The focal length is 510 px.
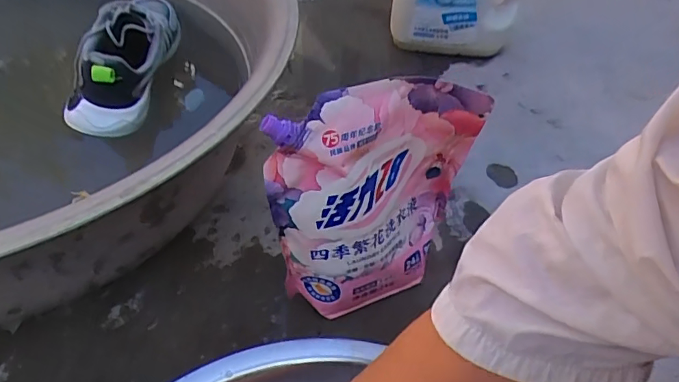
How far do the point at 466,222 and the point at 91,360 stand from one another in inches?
18.51

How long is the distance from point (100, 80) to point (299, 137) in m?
0.31

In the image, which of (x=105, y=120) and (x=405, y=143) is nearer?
(x=405, y=143)

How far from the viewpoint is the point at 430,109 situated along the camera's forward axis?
467 millimetres

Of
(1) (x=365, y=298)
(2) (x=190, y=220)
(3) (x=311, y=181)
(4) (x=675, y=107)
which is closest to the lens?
(4) (x=675, y=107)

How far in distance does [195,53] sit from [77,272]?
465 mm

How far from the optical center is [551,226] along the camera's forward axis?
25.3cm

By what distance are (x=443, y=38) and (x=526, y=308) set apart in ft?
2.56

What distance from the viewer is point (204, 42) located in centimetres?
81.1

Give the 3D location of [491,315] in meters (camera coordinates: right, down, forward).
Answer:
(0.078, 0.064, 0.260)

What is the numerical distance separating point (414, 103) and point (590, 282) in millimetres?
260

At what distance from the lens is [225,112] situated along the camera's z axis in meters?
0.46

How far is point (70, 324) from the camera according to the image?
553 millimetres

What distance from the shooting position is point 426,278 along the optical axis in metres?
0.61

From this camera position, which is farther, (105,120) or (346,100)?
(105,120)

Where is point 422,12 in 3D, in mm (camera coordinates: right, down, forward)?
(146, -314, 897)

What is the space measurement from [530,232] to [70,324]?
0.50 metres

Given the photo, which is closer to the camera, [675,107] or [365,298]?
[675,107]

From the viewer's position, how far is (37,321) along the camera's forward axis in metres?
0.55

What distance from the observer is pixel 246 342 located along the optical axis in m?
0.55

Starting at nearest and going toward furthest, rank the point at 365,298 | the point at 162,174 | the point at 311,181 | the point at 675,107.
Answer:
the point at 675,107, the point at 162,174, the point at 311,181, the point at 365,298

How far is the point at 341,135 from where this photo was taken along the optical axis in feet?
1.40

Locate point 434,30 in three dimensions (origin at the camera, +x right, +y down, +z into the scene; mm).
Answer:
(173, -292, 927)
